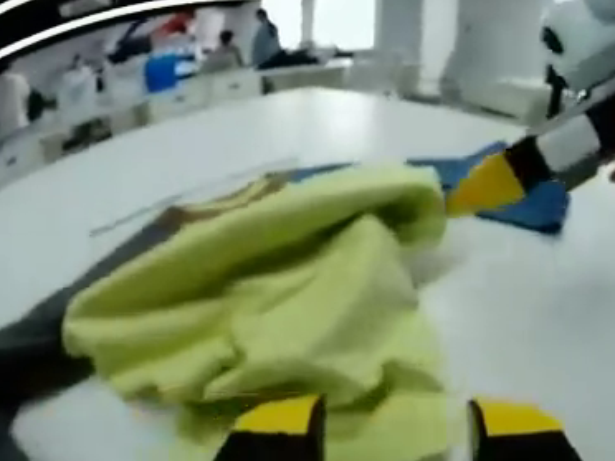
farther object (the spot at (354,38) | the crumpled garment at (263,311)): the spot at (354,38)
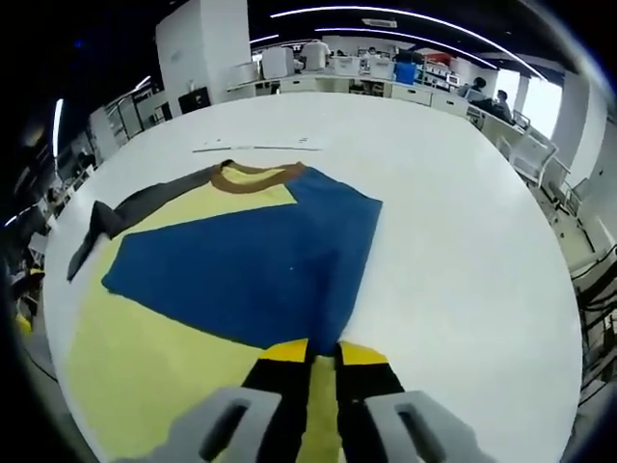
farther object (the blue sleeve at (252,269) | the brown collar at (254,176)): the brown collar
